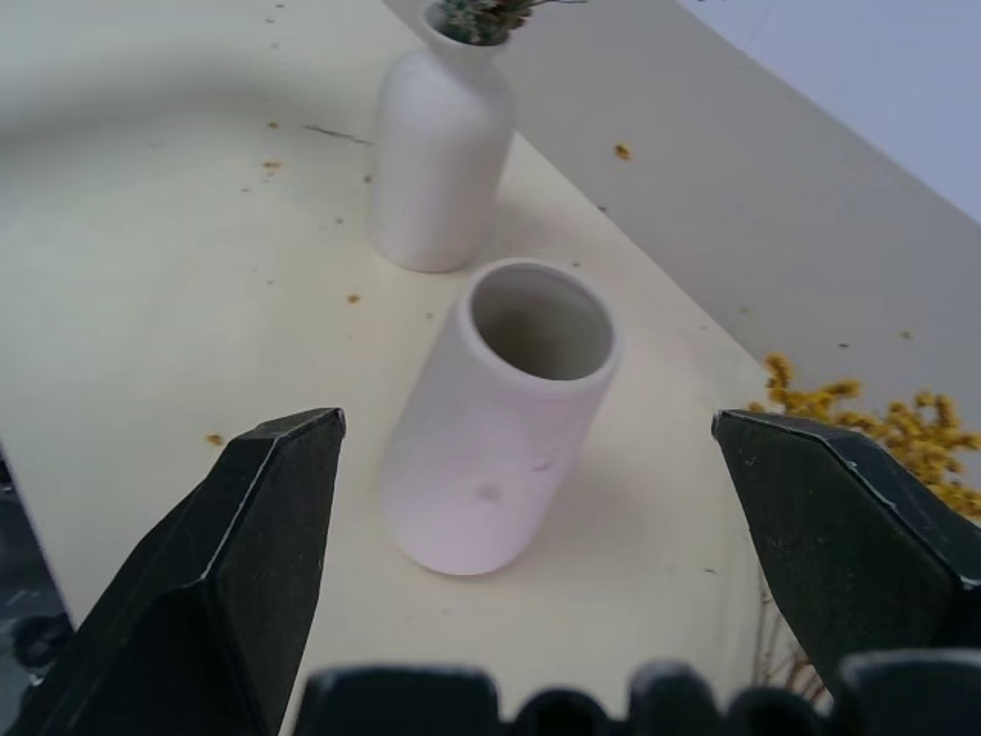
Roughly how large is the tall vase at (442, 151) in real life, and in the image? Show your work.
True span ≈ 13.4 cm
Edge pixels: (431, 270), (453, 39)
Span in pixels = √((453 − 431)² + (270 − 39)²) = 232 px
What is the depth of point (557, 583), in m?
0.287
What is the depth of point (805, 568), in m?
0.079
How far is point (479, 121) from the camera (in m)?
0.310
